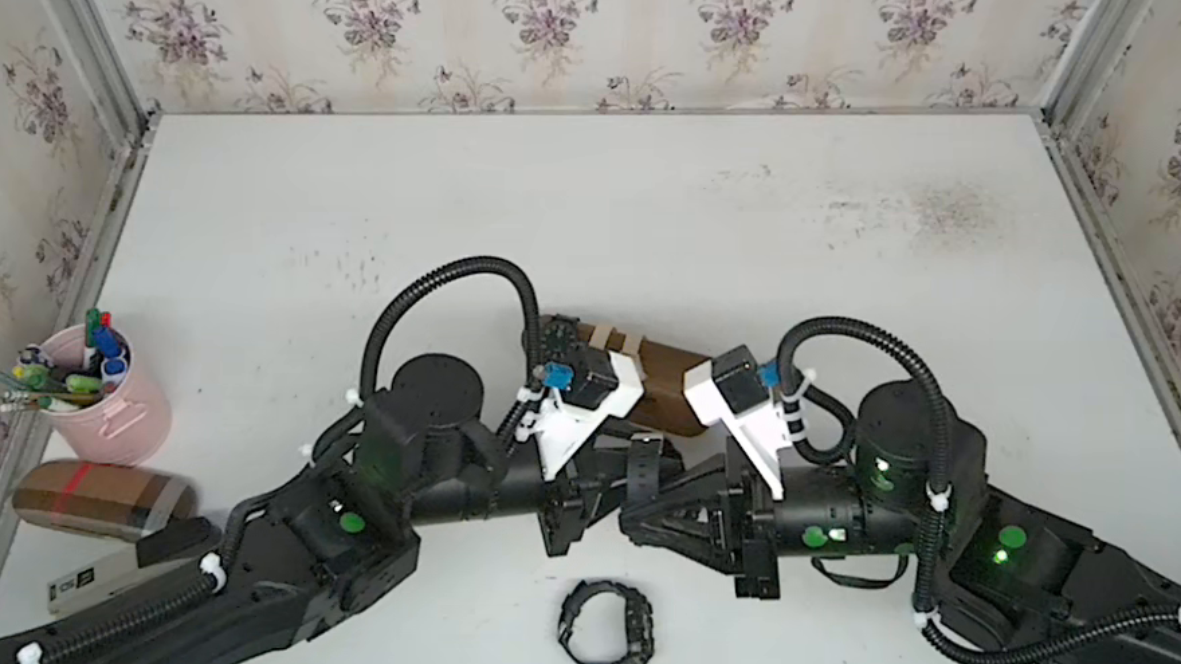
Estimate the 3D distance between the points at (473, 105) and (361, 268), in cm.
27.7
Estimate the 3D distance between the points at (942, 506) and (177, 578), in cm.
41.2
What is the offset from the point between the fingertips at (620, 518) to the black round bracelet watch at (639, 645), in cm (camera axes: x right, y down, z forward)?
2.1, 14.2, 12.6
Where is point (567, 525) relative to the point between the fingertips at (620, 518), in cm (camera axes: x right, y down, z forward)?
-3.6, -0.6, -3.2
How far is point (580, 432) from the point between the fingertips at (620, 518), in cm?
7.6
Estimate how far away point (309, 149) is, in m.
1.215
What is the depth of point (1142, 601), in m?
0.526
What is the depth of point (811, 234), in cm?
110.9
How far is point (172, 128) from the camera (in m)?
1.218
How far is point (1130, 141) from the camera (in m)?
1.167
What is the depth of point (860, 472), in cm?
58.9
